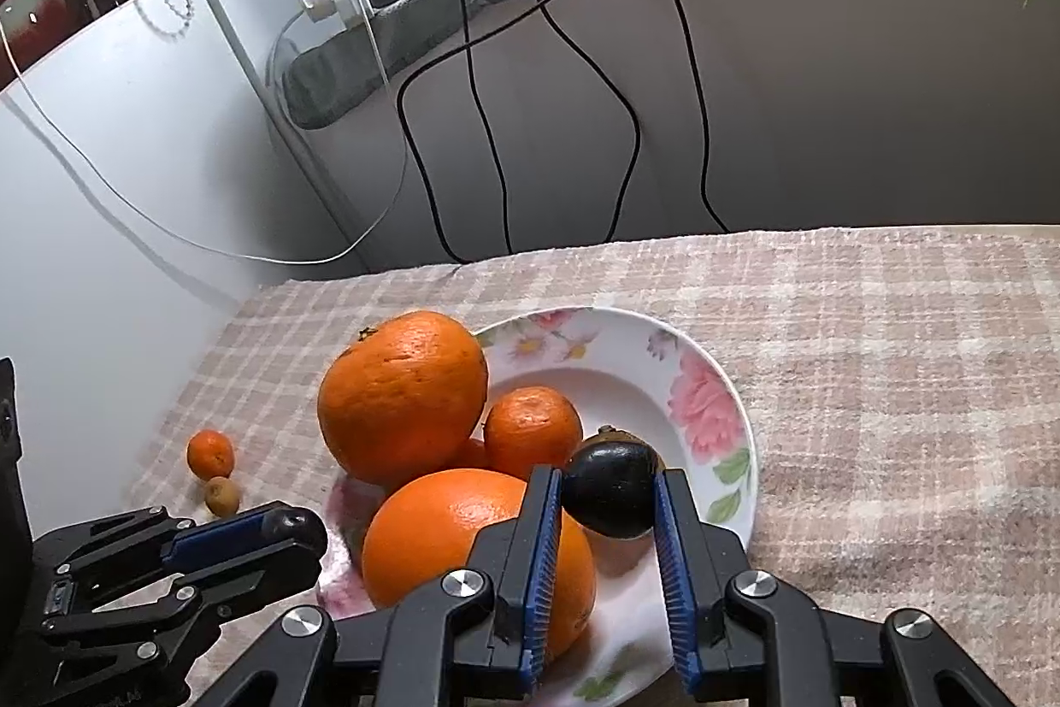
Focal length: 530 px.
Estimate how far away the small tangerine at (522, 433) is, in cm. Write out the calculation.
Real span ~ 3.9 cm
Endpoints: (484, 449), (577, 412)
Apparent span = sqrt((577 - 484)**2 + (449 - 412)**2) = 100 px
Distance = focal length * real span / apparent span = 530 * 3.9 / 100 = 20.7 cm
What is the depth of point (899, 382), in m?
0.193
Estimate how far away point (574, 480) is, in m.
0.123
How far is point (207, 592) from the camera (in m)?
0.118
